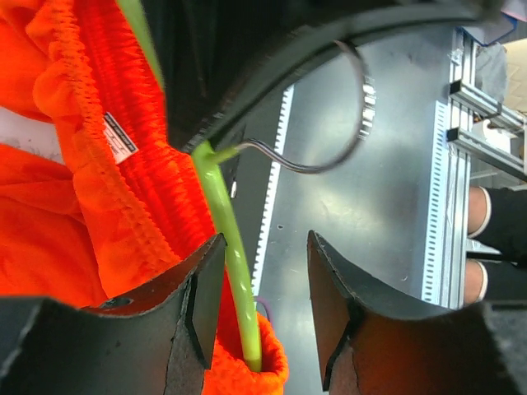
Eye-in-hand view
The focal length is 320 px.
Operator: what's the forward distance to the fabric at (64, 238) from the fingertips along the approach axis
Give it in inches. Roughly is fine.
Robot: 4
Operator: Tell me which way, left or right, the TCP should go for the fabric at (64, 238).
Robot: left
